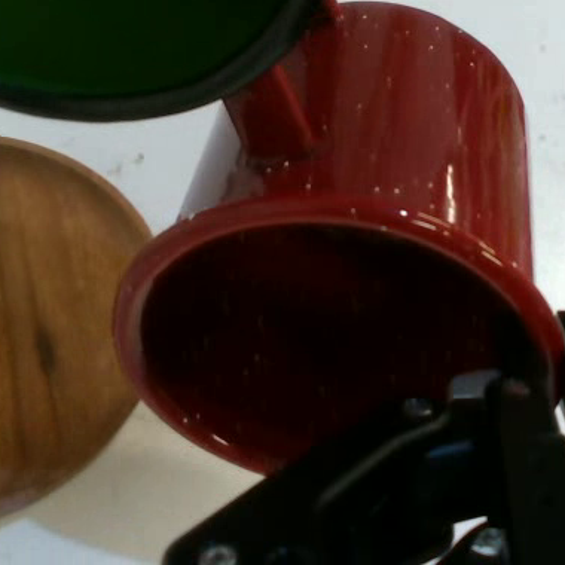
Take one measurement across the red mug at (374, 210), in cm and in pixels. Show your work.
Real size ~ 8.9 cm
Opposite edges: (117, 300), (526, 158)
Apparent size = sqrt((526 - 117)**2 + (300 - 158)**2) = 433 px
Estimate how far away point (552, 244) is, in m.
0.406
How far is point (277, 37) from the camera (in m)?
0.138
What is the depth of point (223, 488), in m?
0.312
